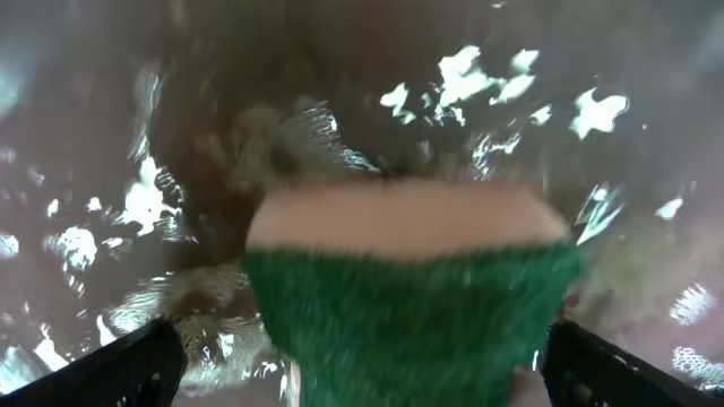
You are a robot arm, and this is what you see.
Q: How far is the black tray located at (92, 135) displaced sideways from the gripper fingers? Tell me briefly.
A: That's 5.3 cm left.
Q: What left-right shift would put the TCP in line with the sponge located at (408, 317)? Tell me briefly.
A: Approximately 0.9 cm right.
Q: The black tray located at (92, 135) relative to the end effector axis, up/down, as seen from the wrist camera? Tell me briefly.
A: Looks like 5.3 cm up.
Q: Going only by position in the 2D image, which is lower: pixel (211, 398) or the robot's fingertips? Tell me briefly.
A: Pixel (211, 398) is lower in the 2D image.
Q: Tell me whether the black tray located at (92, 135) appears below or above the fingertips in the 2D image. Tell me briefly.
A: The black tray located at (92, 135) appears above the fingertips in the 2D image.
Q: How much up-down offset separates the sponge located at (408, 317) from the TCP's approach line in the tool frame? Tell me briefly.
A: Around 2.4 cm up, I think.
